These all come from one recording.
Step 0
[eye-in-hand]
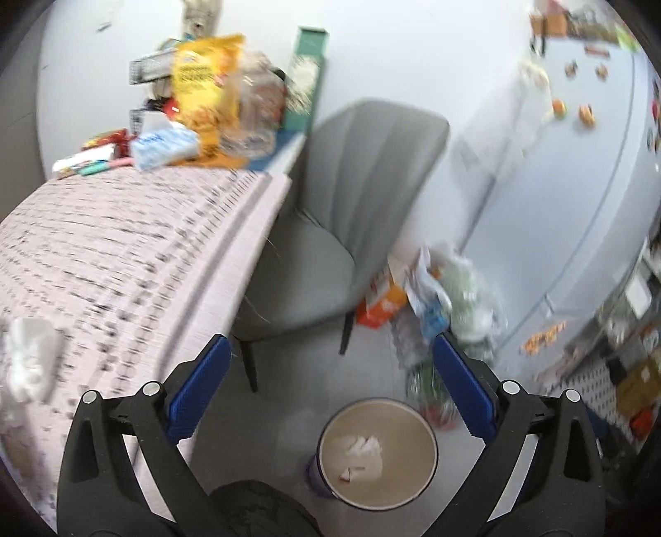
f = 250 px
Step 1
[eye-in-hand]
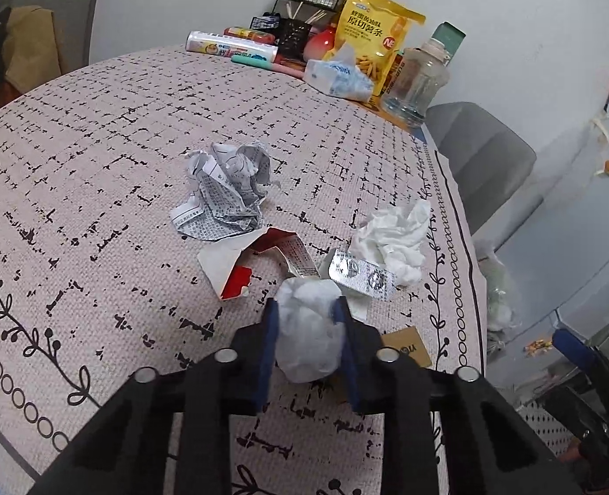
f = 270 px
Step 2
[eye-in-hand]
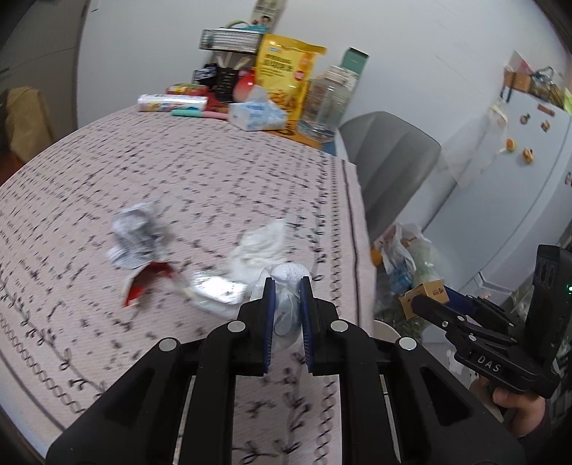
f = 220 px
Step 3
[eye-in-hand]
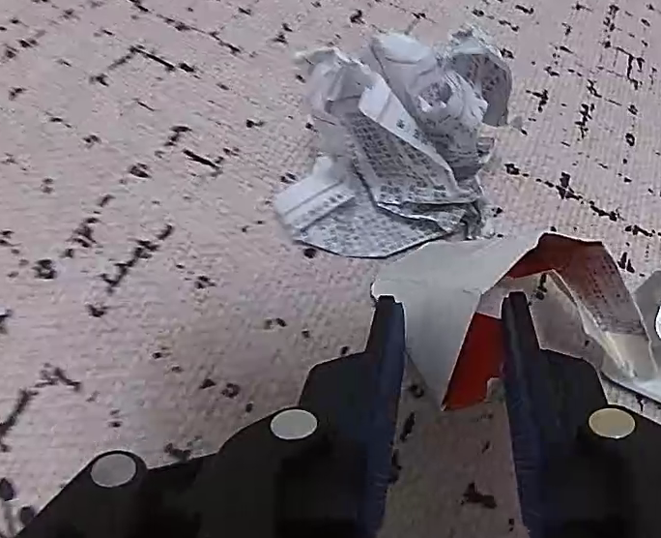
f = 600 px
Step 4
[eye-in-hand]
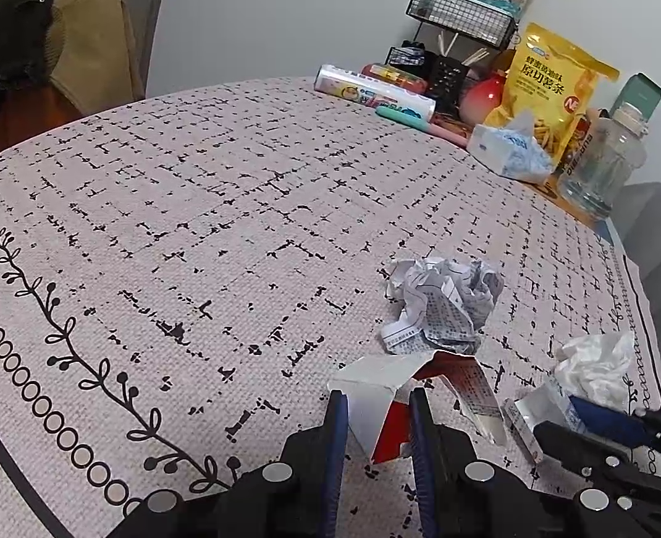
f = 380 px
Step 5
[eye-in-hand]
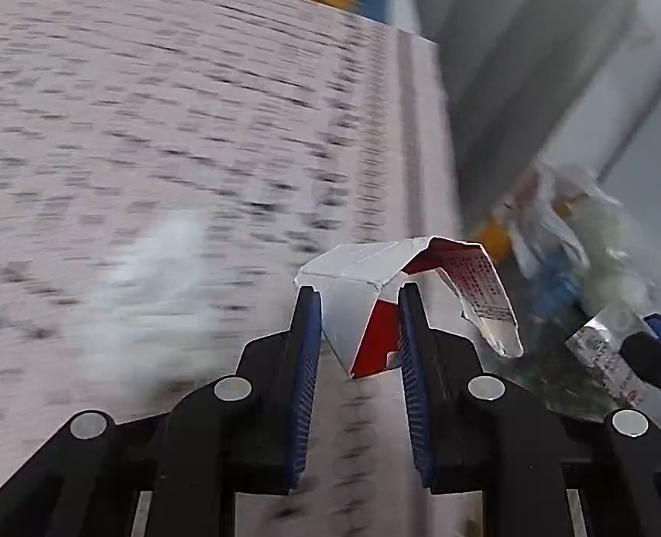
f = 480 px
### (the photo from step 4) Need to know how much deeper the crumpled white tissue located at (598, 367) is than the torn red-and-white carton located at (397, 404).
About 8 centimeters

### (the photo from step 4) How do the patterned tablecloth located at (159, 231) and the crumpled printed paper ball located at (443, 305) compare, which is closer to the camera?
The crumpled printed paper ball

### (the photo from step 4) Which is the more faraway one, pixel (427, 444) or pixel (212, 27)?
Pixel (212, 27)

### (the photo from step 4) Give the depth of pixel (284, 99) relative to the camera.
About 51 centimeters

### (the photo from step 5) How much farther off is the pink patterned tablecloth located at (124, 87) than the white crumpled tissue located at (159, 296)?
About 8 centimeters

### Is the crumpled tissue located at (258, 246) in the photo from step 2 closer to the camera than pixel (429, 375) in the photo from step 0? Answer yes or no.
Yes

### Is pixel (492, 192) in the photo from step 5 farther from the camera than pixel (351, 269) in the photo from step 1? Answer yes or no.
Yes

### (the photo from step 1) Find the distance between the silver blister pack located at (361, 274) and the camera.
About 15 centimeters

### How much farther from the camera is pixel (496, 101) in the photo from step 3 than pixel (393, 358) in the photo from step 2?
7 centimeters

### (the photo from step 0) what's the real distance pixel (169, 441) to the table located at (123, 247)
About 26 centimeters

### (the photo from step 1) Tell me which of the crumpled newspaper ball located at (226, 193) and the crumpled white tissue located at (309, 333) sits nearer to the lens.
The crumpled white tissue

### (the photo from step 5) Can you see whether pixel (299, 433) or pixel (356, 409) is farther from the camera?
Pixel (356, 409)

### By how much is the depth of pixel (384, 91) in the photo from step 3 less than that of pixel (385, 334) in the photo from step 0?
97 centimeters

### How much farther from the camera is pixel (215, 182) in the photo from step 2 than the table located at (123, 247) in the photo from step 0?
10 centimeters

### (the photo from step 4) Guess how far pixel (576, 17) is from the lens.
About 68 centimeters

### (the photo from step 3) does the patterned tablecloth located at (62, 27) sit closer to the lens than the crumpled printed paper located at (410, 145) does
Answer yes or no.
No

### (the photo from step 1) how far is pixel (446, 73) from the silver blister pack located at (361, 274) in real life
About 61 centimeters

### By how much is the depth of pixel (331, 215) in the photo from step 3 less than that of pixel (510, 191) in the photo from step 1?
39 centimeters

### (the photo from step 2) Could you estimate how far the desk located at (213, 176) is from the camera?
About 32 centimeters

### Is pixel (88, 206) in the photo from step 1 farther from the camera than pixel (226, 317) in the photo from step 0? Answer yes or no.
No

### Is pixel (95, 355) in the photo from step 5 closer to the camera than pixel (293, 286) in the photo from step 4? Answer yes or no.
Yes

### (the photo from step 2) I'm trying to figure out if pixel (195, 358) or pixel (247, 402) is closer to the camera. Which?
Pixel (195, 358)

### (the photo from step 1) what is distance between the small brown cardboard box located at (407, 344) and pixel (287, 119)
About 30 centimeters

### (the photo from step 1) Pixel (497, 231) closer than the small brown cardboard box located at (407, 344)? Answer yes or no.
No

